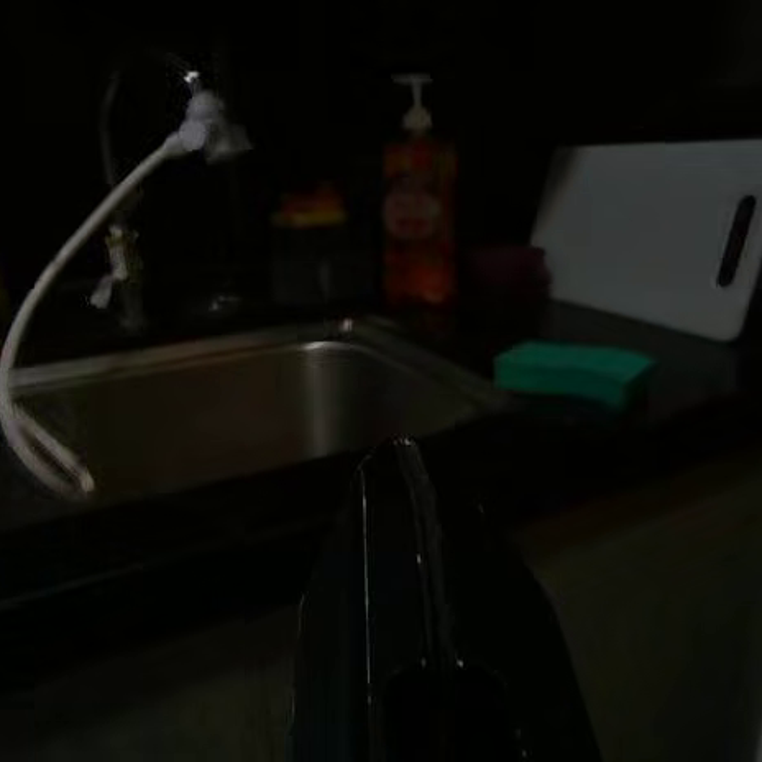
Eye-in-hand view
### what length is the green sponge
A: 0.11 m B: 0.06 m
A

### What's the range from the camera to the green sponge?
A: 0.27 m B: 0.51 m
B

